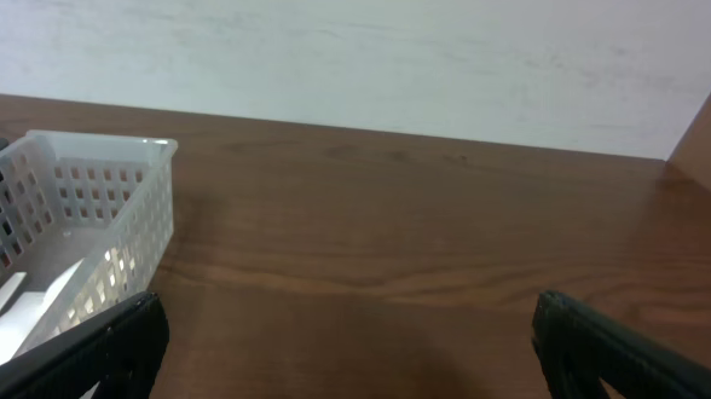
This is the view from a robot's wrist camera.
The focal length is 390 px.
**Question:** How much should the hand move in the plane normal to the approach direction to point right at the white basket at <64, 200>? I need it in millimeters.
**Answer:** You'd move 246 mm left and 88 mm down.

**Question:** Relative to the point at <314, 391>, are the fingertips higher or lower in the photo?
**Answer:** In the photo, the fingertips appear higher than the point at <314, 391>.

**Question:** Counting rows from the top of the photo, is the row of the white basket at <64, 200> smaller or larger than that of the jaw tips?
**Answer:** The row number is smaller for the white basket at <64, 200>.

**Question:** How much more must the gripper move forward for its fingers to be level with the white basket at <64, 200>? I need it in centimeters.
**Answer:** That'd be 23.1 cm.

